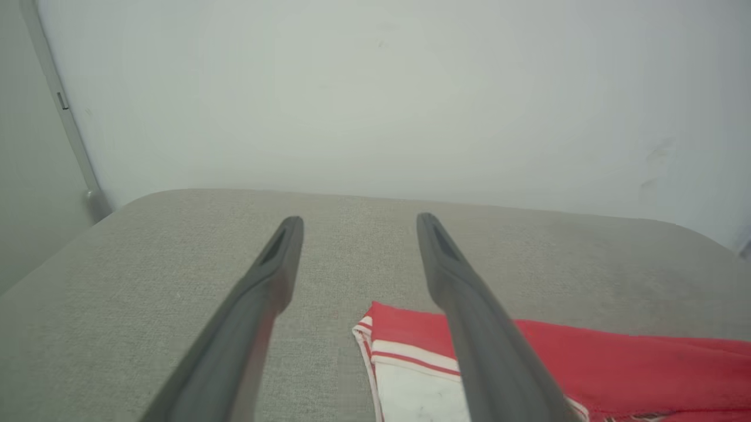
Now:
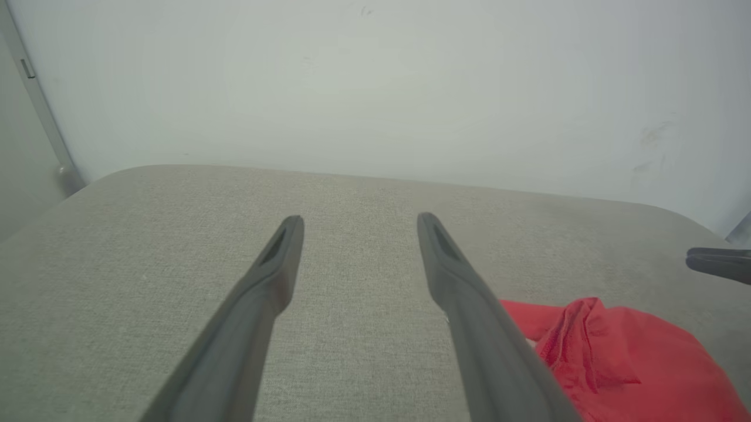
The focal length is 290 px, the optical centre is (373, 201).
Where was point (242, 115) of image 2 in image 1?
[260, 142]
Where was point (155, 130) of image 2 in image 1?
[179, 156]
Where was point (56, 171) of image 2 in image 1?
[84, 195]
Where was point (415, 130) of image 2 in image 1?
[424, 153]
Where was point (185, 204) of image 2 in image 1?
[212, 226]
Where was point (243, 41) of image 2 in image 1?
[263, 74]
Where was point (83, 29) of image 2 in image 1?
[116, 65]
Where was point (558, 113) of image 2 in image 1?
[562, 133]
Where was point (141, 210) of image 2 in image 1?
[172, 232]
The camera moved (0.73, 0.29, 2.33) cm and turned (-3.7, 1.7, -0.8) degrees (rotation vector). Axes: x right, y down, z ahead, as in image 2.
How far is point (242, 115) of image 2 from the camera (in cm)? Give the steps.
Match in image 1: (260, 142)
Lens distortion: small
Corrected for the turn = (260, 142) rotated by (3.7, -1.7, 0.8) degrees = (249, 120)
Parallax in x = 249 - 242 = 7 px, too small to triangulate
Estimated depth: about 62.4 cm
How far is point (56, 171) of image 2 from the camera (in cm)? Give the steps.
Match in image 1: (84, 195)
Lens distortion: too large to triangulate
Estimated depth: about 63.8 cm
